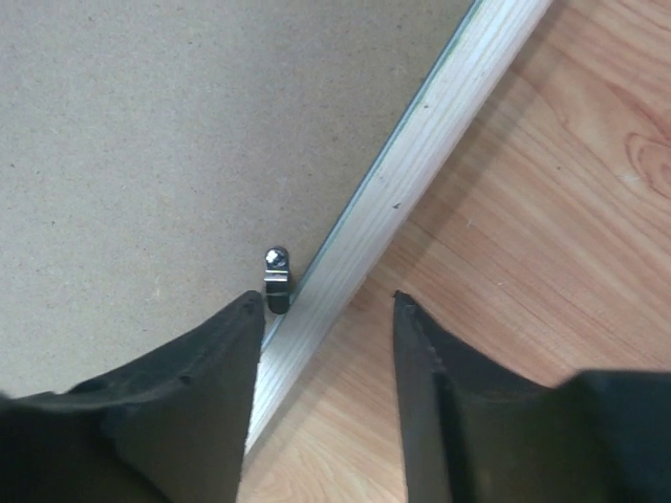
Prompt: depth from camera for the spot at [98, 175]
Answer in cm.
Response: ~15 cm.

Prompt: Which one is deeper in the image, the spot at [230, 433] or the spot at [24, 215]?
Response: The spot at [24, 215].

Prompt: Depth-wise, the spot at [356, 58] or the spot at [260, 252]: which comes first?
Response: The spot at [356, 58].

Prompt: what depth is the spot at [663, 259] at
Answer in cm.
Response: ~14 cm.

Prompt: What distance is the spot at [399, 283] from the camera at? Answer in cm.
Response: ~16 cm.

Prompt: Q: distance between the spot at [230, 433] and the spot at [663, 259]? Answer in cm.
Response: ~14 cm.

